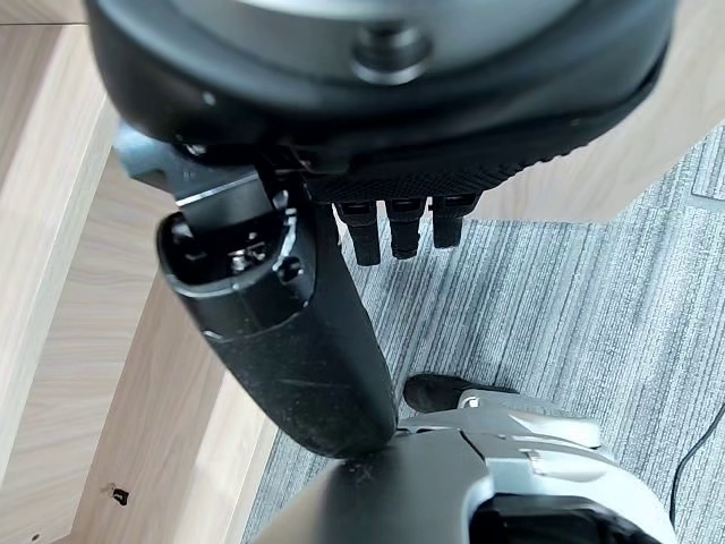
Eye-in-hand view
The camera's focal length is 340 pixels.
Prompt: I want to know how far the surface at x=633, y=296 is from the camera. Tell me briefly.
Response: It's roughly 21 in from the lens.

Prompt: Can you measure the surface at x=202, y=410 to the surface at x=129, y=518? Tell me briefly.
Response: Roughly 10 in in a straight line.

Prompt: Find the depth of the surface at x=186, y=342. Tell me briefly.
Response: 26 in, roughly.

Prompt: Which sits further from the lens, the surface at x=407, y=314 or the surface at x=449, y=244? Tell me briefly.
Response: I'd go with the surface at x=407, y=314.

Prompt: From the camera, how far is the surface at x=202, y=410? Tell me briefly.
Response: 25 in.

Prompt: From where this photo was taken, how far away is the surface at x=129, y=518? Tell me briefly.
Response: Somewhere near 25 in.

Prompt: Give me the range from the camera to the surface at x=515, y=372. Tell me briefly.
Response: It's 22 in away.

